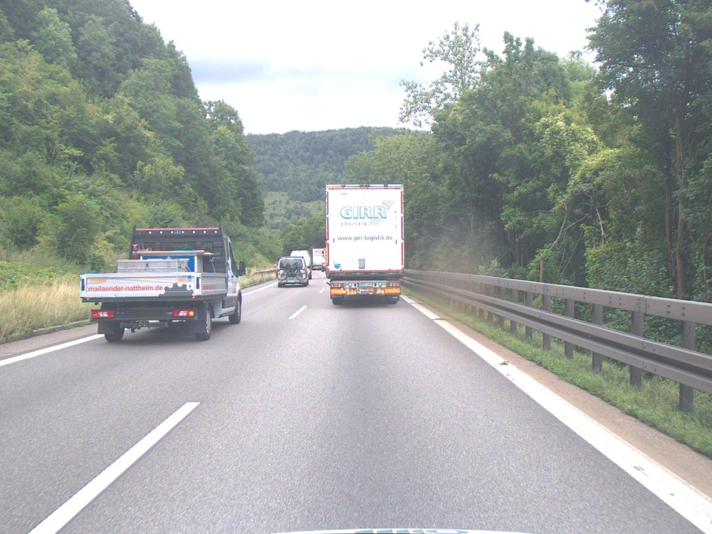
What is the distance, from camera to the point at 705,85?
1644 cm

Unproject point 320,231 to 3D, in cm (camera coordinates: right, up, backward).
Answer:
(-112, 107, -2286)

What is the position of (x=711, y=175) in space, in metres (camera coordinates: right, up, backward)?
(7.46, 1.83, -14.90)

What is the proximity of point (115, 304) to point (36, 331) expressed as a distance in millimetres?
4527

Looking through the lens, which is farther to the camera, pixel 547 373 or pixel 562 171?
pixel 562 171

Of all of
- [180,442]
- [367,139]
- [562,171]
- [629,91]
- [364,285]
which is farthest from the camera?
[367,139]

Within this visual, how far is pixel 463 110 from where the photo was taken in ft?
130

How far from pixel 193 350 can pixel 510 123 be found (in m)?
27.1

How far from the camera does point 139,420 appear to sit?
7.10 meters

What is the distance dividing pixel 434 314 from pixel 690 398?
1365cm

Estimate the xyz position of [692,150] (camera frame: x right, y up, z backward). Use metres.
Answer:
(9.18, 3.03, -19.38)

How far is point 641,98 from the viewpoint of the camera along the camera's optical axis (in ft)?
59.5

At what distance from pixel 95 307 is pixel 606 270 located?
16050 mm

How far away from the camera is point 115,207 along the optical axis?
260 ft

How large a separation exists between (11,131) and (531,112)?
207ft

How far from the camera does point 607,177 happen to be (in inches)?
1040

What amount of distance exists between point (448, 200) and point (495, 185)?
496cm

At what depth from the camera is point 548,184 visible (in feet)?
103

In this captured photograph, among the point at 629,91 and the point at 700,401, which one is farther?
the point at 629,91

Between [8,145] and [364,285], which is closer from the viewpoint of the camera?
[364,285]

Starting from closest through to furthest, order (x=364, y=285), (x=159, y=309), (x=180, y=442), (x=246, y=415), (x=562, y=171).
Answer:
(x=180, y=442), (x=246, y=415), (x=159, y=309), (x=364, y=285), (x=562, y=171)

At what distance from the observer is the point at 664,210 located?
21810 millimetres

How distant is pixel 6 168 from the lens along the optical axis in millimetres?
66050
